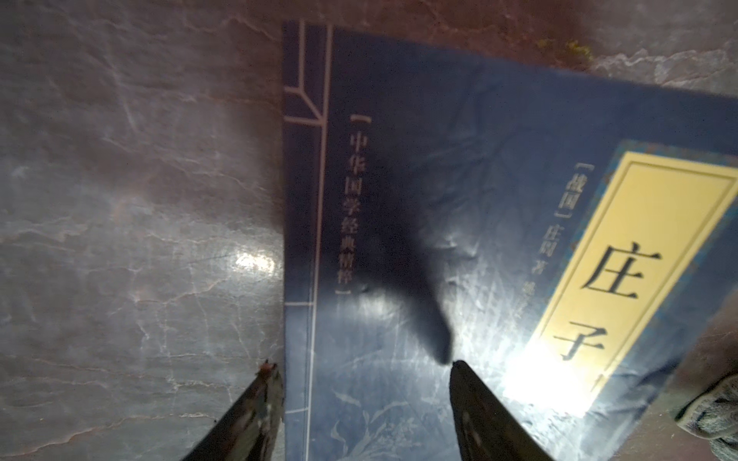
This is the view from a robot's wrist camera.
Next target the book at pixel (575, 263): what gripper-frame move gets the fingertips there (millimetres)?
Move the gripper 76 mm to the right, 35 mm up and 16 mm forward.
